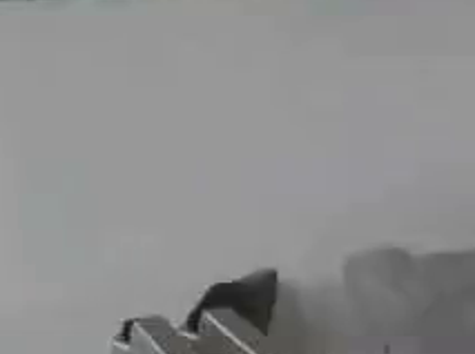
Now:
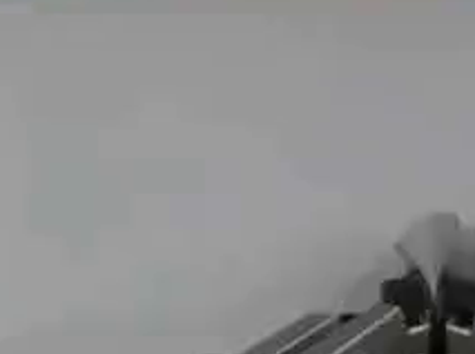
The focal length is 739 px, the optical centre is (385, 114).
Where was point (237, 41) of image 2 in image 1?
[259, 45]
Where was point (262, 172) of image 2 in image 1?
[295, 187]
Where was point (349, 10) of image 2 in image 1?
[367, 6]
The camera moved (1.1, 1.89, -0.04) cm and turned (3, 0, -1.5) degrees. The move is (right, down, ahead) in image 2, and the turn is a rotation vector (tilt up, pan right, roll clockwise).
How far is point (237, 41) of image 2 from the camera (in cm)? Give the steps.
Same point in image 1: (259, 45)
Lens distortion: small
Without the rotation = (259, 45) rotated by (-3, 0, 1.5) degrees = (261, 81)
Parallax in y = 81 - 41 = 40 px
Pixels from centre = 81 - 114 = -33 px
Depth = (focal length × move down - pixels from centre × move ahead) / parallax = (739 × 1.89 - (-33) × (-0.04)) / 40 = (1396.71 - 1.32) / 40 = 1395.39 / 40 = 34.9 cm
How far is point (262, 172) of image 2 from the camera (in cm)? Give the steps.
Same point in image 1: (295, 187)
Lens distortion: small
Without the rotation = (295, 187) rotated by (-3, 0, 1.5) degrees = (292, 224)
Parallax in y = 224 - 172 = 52 px
Pixels from centre = 224 - 114 = 110 px
Depth = (focal length × move down - pixels from centre × move ahead) / parallax = (739 × 1.89 - 110 × (-0.04)) / 52 = (1396.71 - (-4.4)) / 52 = 1401.11 / 52 = 26.9 cm
